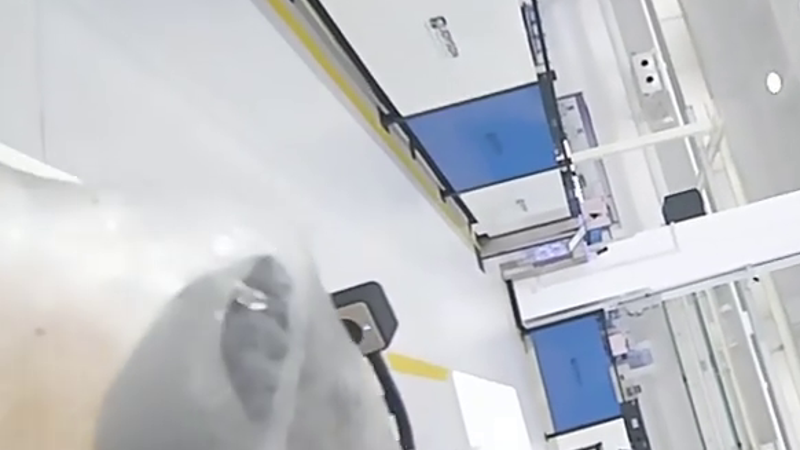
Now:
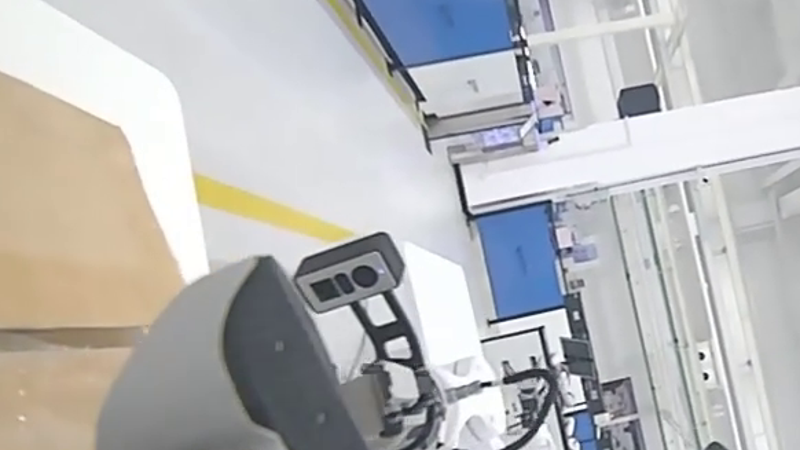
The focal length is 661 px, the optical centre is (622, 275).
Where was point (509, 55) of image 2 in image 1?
[555, 173]
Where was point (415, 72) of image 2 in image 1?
[467, 196]
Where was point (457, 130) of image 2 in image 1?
[508, 247]
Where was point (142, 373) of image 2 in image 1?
on the gripper
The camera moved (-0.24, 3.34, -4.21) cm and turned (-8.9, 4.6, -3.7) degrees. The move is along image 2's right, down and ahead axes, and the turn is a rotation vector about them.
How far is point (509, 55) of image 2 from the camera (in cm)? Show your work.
Match in image 1: (555, 173)
Lens distortion: small
Without the rotation = (555, 173) rotated by (8.9, -4.6, 3.7) degrees = (508, 56)
Parallax in x = 508 - 509 = -1 px, too small to triangulate
Depth ~ 544.8 cm
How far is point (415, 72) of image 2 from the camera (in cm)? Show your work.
Match in image 1: (467, 196)
Lens distortion: small
Without the rotation = (467, 196) rotated by (8.9, -4.6, 3.7) degrees = (413, 74)
Parallax in x = 413 - 415 = -2 px, too small to triangulate
Depth ~ 534.3 cm
